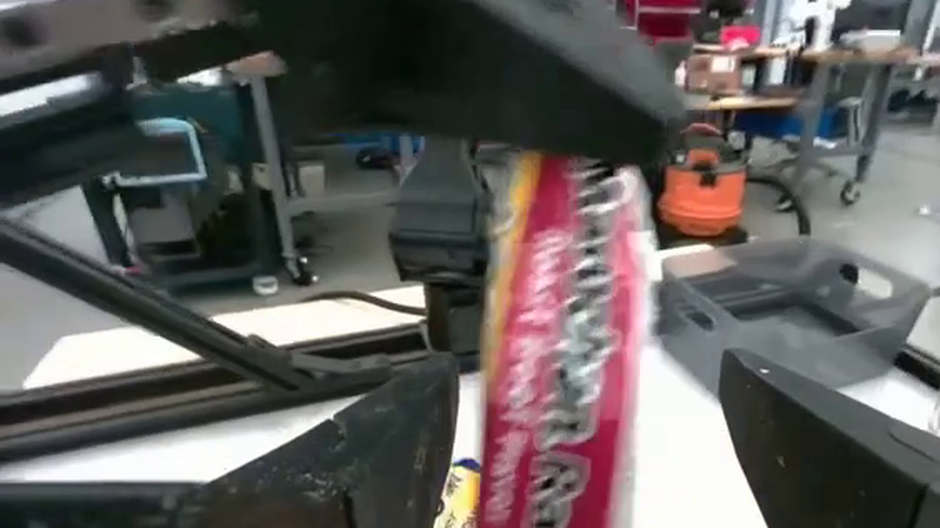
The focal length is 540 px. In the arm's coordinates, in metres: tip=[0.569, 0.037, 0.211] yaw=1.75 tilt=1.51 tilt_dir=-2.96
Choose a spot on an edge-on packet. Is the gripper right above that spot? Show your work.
Edge-on packet: at (559, 360)
Spot straight below the gripper: (587, 370)
Error right in the picture ≈ -0.006 m
Error up in the picture ≈ -0.009 m
Picture right, in the arm's axes = (cos(yaw), sin(yaw)) = (cos(1.75), sin(1.75)) = (-0.178, 0.984)
Picture up, in the arm's axes = (-sin(yaw), cos(yaw)) = (-0.984, -0.178)
Move = error right * picture right + error up * picture up = -0.006 * (-0.178, 0.984) + (-0.009) * (-0.984, -0.178) = (0.010, -0.004) m
Target = tip + move = (0.569, 0.037) + (0.010, -0.004) = (0.579, 0.033) m
Distance to move = sqrt(0.010^2 + (-0.004)^2) = 0.011 m
Lined up (within 0.02 m)? 0.011 < 0.02, so yes
